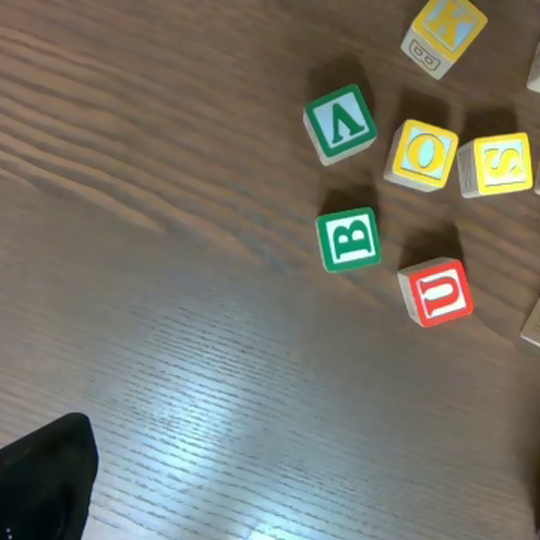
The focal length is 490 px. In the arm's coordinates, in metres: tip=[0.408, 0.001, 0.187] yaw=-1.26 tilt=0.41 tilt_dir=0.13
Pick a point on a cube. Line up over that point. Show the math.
Cube: at (338, 119)
Going straight down, the gripper lands at: (299, 311)
Gap right in the image ≈ 0.019 m
Gap up in the image ≈ 0.104 m
Image right, in the arm's axes = (cos(yaw), sin(yaw)) = (cos(-1.26), sin(-1.26)) = (0.306, -0.952)
Image up, in the arm's axes = (-sin(yaw), cos(yaw)) = (0.952, 0.306)
Move = gap right · image right + gap up · image up = 0.019 · (0.306, -0.952) + 0.104 · (0.952, 0.306) = (0.105, 0.014) m
Goal = tip + move = (0.408, 0.001) + (0.105, 0.014) = (0.513, 0.015) m
Length of the move = √(0.105² + 0.014²) = 0.106 m
Lined up already (within 0.02 m)? 0.106 ≥ 0.02, so no
